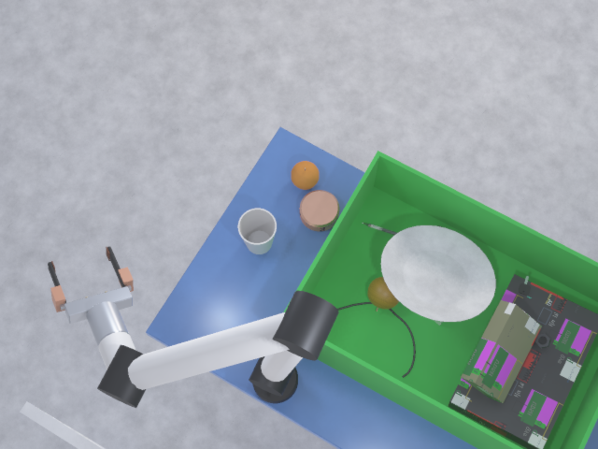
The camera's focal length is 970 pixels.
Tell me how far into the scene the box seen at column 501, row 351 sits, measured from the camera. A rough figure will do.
1.8 m
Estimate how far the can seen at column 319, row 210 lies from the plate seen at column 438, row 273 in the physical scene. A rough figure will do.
0.3 m
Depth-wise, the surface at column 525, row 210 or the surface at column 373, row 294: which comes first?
The surface at column 373, row 294
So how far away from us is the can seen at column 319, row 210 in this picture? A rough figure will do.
2.0 m
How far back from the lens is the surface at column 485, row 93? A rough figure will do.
3.1 m
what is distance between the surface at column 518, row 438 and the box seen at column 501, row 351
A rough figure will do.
0.2 m
